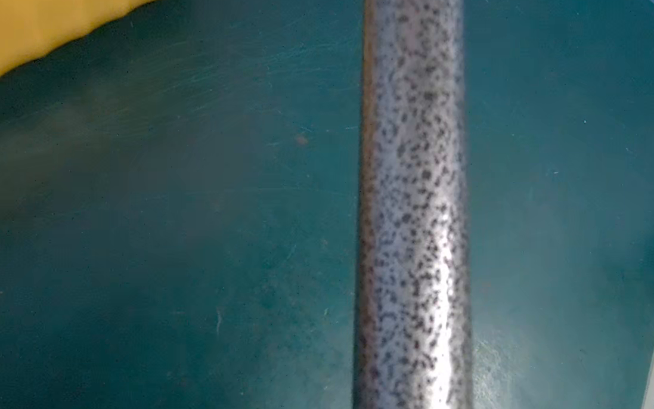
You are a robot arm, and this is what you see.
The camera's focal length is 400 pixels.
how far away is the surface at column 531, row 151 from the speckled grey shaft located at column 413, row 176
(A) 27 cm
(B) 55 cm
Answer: A
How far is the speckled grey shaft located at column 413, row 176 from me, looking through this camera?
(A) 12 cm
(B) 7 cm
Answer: B
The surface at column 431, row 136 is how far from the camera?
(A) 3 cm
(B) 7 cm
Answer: B
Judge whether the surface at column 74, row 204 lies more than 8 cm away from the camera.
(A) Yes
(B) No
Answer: A
